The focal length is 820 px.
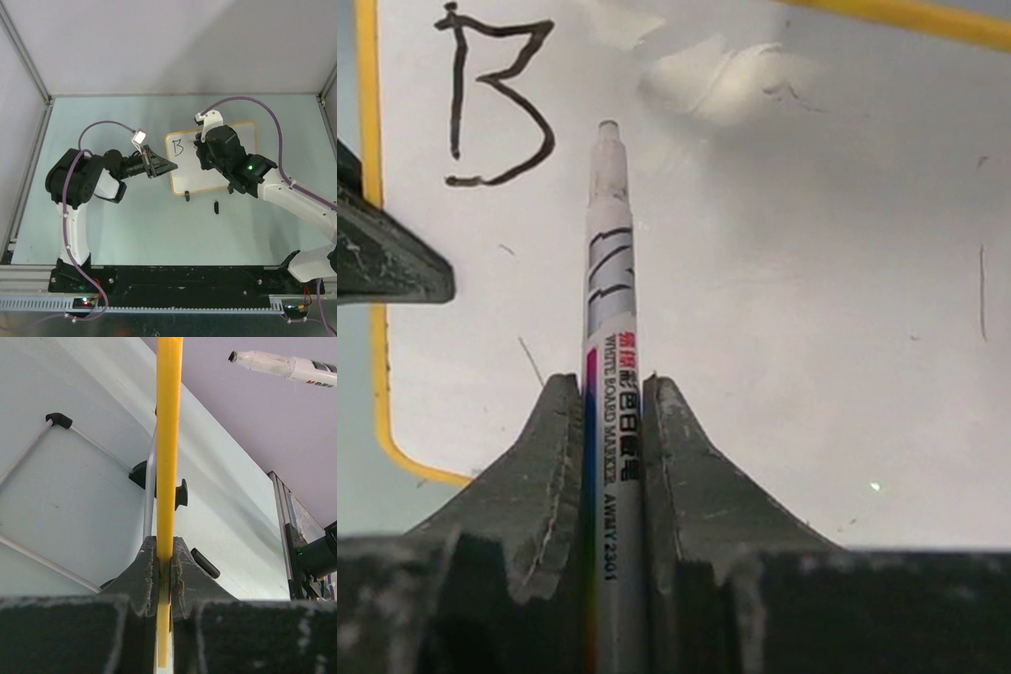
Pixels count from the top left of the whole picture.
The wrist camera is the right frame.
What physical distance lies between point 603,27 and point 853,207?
7.8 cm

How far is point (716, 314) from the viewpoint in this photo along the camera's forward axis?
24.5 cm

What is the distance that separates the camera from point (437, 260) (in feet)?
0.80

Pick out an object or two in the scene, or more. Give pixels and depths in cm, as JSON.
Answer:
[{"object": "whiteboard marker", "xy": [604, 315], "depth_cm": 13.9}]

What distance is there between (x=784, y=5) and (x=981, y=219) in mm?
74

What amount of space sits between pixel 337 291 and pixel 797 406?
147mm

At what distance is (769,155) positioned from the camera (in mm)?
208

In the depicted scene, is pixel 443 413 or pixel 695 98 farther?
pixel 443 413

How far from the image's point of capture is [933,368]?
0.24 metres

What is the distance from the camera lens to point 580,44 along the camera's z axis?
196 mm

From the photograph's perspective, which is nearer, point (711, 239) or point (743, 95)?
point (743, 95)

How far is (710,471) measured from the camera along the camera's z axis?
3.85 inches

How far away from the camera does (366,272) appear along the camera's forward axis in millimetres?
240

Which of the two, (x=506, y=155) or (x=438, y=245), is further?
(x=438, y=245)

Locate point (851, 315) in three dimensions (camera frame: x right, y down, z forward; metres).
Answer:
(0.050, -0.006, 0.237)

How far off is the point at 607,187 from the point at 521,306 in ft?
0.33

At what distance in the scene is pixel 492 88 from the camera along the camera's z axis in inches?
8.12

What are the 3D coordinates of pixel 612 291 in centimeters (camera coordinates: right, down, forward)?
(-1.1, -0.8, 14.3)
